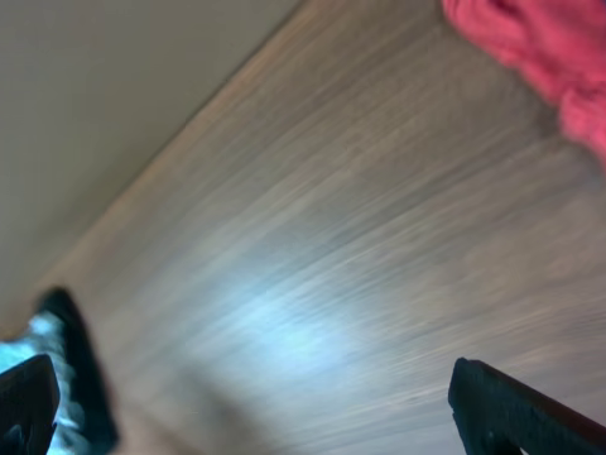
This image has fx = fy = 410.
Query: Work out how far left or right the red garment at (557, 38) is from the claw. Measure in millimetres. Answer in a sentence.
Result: The TCP must translate sideways to align with the red garment at (557, 38), by 202 mm to the right.
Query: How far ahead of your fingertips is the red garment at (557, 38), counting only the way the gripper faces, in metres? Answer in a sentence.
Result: Along the gripper's pointing direction, the red garment at (557, 38) lies ahead of the fingertips by 0.24 m.
